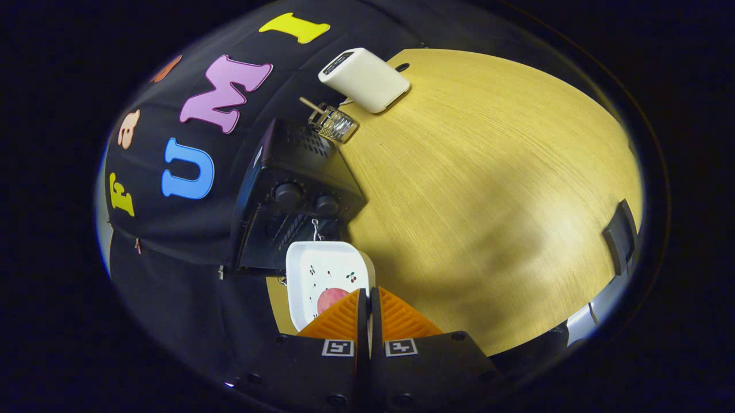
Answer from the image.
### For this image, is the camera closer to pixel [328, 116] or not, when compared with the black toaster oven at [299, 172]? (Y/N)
N

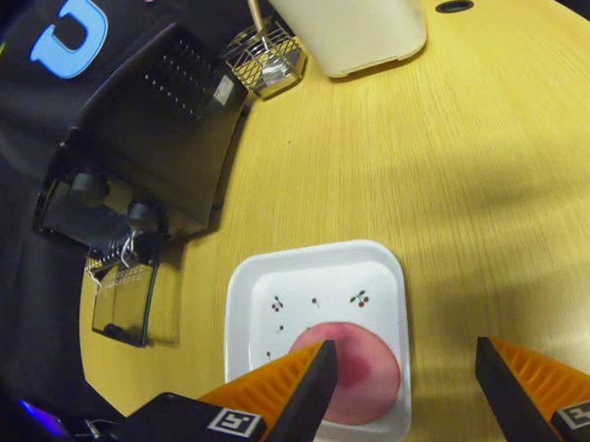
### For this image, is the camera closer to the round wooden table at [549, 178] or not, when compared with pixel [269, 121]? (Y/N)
Y

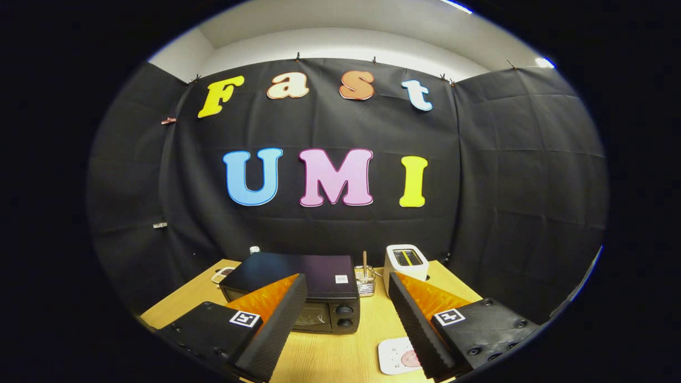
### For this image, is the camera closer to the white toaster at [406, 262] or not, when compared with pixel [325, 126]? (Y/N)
Y

